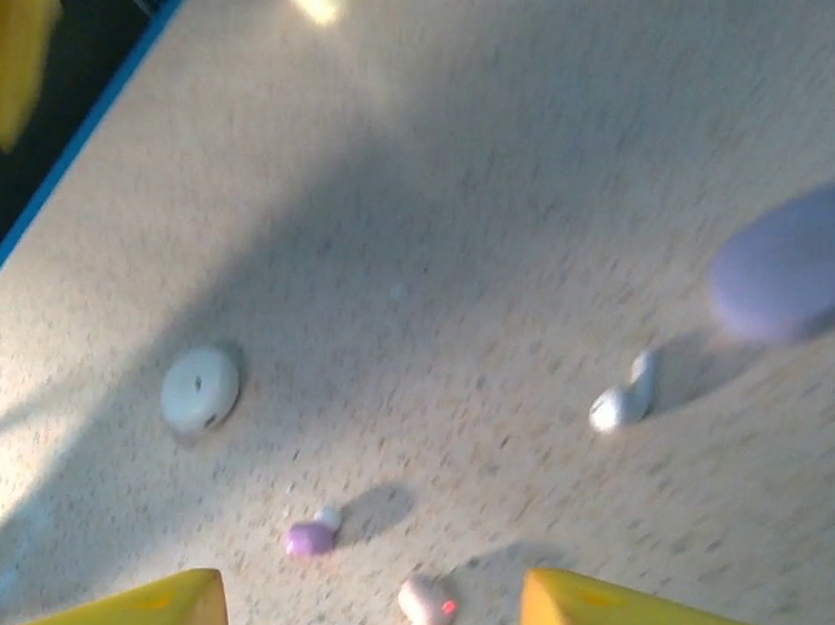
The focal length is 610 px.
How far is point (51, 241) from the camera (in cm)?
54.8
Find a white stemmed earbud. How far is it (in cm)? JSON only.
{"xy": [624, 405], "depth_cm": 21.3}
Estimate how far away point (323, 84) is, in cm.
41.9
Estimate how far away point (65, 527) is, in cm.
36.4
